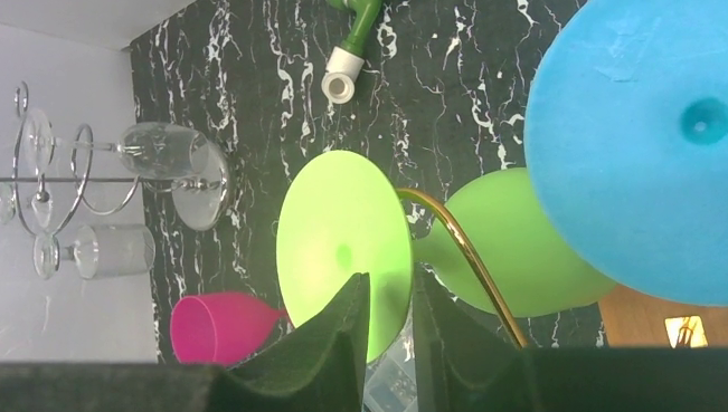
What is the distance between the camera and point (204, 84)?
77.8cm

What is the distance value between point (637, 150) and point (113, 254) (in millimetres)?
611

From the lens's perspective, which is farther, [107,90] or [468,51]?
[107,90]

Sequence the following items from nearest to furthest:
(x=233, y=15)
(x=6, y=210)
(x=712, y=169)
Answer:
(x=712, y=169) → (x=6, y=210) → (x=233, y=15)

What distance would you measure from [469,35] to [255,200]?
1.233 ft

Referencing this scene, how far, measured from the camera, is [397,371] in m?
0.511

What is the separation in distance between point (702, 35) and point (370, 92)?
1.617 ft

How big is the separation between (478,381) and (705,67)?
83 millimetres

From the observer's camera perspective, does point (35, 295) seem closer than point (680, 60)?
No

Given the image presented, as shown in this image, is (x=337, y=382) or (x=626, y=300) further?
(x=626, y=300)

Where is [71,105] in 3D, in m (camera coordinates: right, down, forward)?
(-0.515, -0.177, 0.891)

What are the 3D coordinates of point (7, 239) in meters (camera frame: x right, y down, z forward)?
(-0.558, 0.053, 0.792)

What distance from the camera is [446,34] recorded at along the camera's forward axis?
0.511 m

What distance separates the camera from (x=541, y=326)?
0.449 meters

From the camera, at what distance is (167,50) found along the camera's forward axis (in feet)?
2.763

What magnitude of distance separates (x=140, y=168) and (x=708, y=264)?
594 mm

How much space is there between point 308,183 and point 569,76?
100mm

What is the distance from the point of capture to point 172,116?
2.742 ft

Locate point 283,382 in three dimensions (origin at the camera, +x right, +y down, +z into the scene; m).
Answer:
(-0.011, 0.025, 0.068)

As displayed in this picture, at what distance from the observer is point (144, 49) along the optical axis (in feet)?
2.918

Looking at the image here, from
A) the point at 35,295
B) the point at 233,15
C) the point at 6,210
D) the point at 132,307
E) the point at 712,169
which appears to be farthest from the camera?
the point at 132,307

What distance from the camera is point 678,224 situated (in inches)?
3.90

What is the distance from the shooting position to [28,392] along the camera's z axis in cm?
3.4
